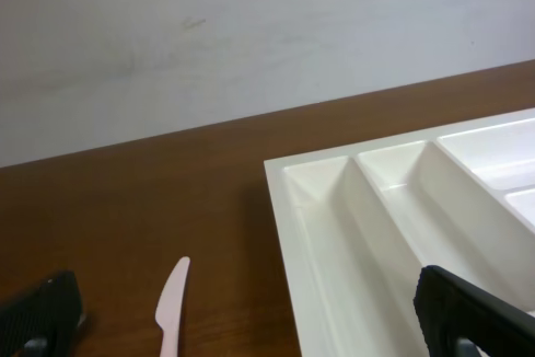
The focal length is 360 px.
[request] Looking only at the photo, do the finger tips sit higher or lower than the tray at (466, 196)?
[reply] Lower.
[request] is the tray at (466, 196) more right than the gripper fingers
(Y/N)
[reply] Y.
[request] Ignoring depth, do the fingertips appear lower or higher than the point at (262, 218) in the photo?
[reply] Lower.
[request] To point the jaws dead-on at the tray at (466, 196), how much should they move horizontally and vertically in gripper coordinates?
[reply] Right 19.2 cm, then down 9.4 cm.
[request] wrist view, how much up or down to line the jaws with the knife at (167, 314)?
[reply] Down 17.6 cm.
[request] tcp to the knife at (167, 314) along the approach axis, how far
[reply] 14.0 cm.
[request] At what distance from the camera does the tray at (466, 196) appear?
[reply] 31.2 cm.
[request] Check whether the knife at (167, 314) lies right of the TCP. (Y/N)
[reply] N.
